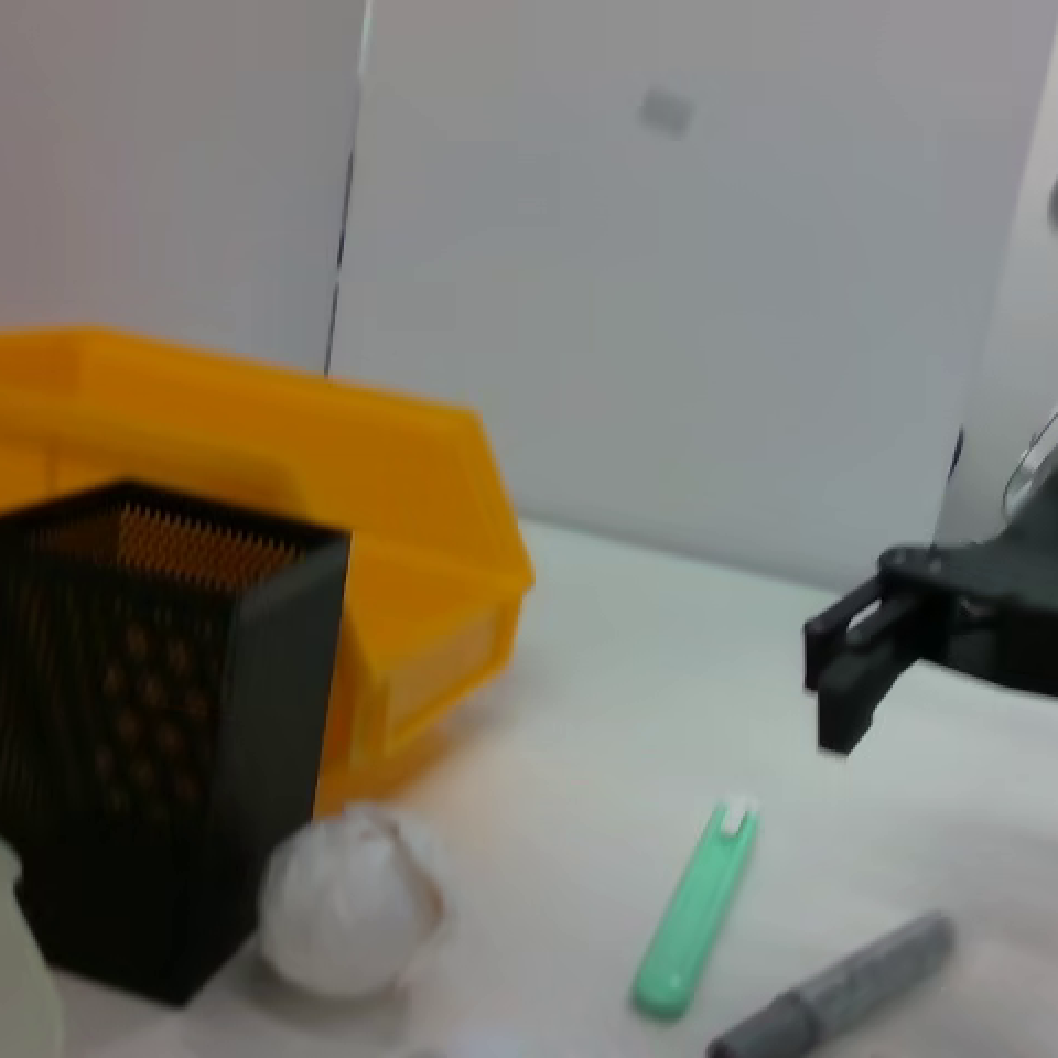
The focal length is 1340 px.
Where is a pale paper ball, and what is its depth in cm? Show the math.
Pixel: (358, 898)
Opposite edges: (261, 933), (444, 875)
Apparent span = √((444 - 261)² + (933 - 875)²) = 192 px
Real span ≈ 4.5 cm
Distance = focal length × real span / apparent span = 1340 × 4.5 / 192 = 31.4 cm
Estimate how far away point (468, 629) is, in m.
0.47
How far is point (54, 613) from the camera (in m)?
0.31
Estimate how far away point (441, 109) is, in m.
0.82
